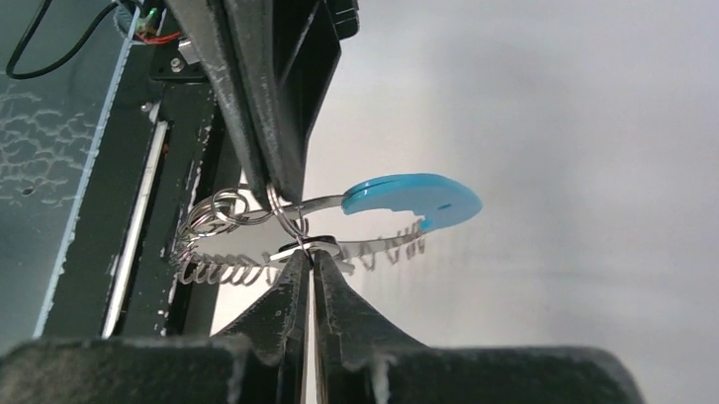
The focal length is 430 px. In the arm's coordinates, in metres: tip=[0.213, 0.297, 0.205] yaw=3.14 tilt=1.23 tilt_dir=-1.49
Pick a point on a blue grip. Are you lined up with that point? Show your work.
Blue grip: pixel (406, 193)
Going straight down, the gripper lands at: (370, 312)
Offset right in the image ≈ 0.034 m
Offset up in the image ≈ 0.025 m
Image right, in the arm's axes = (cos(yaw), sin(yaw)) = (cos(3.14), sin(3.14)) = (-1.000, 0.002)
Image up, in the arm's axes = (-sin(yaw), cos(yaw)) = (-0.002, -1.000)
Move = offset right × image right + offset up × image up = 0.034 × (-1.000, 0.002) + 0.025 × (-0.002, -1.000) = (-0.034, -0.025) m
Goal = tip + move = (0.213, 0.297) + (-0.034, -0.025) = (0.179, 0.272) m
Distance to move = √((-0.034)² + (-0.025)²) = 0.042 m
Lined up (within 0.02 m)? 0.042 ≥ 0.02, so no
